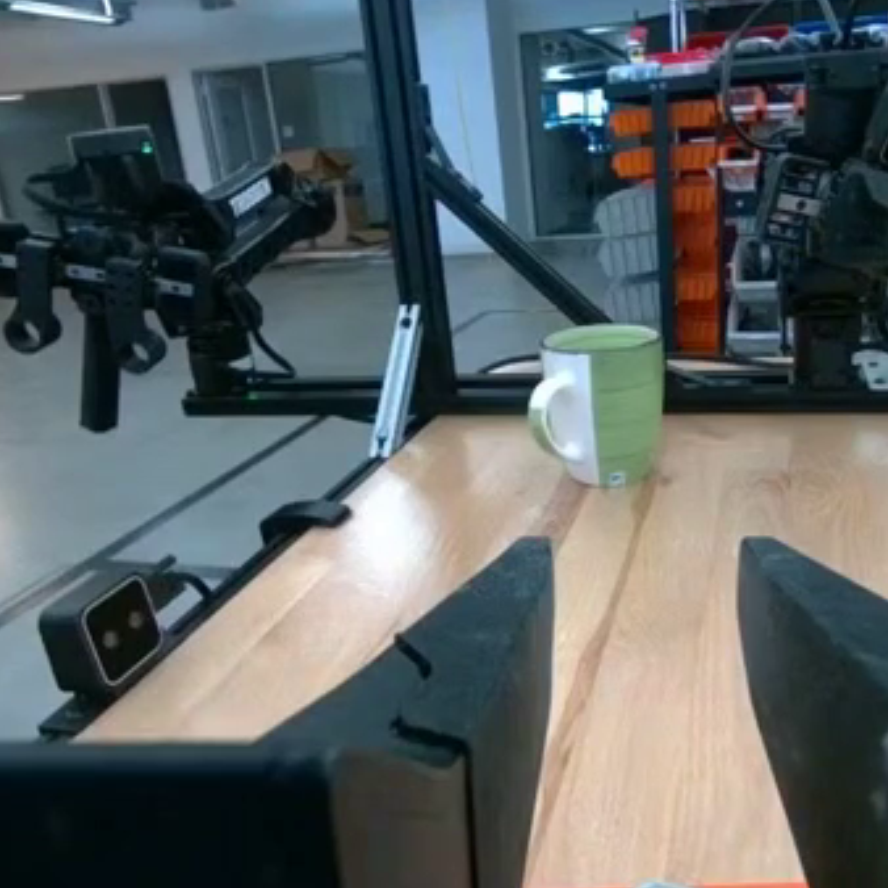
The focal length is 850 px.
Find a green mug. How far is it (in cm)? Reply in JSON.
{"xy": [595, 408], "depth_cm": 57.9}
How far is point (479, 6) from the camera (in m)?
5.110
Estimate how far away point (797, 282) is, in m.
0.701
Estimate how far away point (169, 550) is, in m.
2.540
